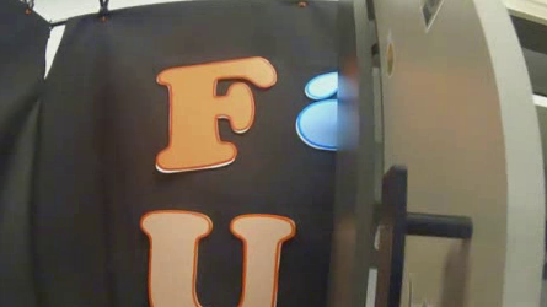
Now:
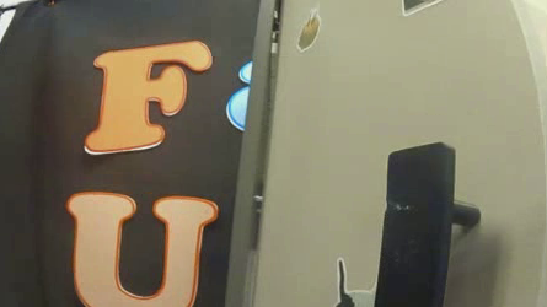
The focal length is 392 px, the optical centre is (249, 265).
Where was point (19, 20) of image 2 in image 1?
[70, 35]
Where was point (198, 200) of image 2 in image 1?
[275, 217]
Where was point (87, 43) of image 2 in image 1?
[146, 59]
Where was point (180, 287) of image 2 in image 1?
[259, 304]
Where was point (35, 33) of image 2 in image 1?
[89, 49]
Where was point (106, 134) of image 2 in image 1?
[176, 152]
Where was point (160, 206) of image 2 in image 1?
[237, 224]
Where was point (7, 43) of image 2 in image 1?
[62, 59]
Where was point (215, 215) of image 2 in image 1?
[293, 232]
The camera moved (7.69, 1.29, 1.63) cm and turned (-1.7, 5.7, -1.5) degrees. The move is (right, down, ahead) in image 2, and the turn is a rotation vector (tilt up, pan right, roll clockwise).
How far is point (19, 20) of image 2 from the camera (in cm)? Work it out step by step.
Same point in image 1: (70, 35)
Lens distortion: too large to triangulate
Estimated depth ≈ 68.7 cm
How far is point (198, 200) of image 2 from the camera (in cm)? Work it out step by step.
Same point in image 1: (275, 217)
Lens distortion: too large to triangulate
Estimated depth ≈ 76.2 cm
